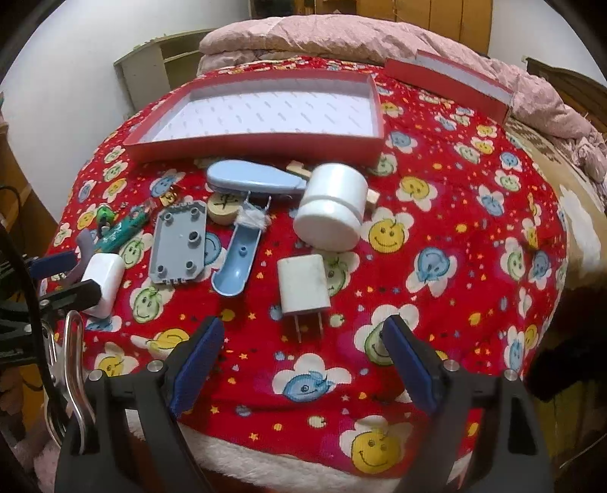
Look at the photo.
Between the red smiley-print cloth @ (x=436, y=266) and the white charger plug @ (x=304, y=286), the one that comes first in depth is the white charger plug.
Between the blue oval case @ (x=250, y=180) and the shallow red box @ (x=258, y=146), the one that comes first in depth is the blue oval case.
As the crow flies, the red smiley-print cloth @ (x=436, y=266) to the white jar @ (x=332, y=207) is 8.2 centimeters.
Out of the surface at (x=189, y=165) and the blue slide @ (x=237, y=266), closest to the camera is the blue slide @ (x=237, y=266).
The distance from the blue slide @ (x=237, y=266) to the white charger plug @ (x=304, y=286) is 4.7 centimeters.
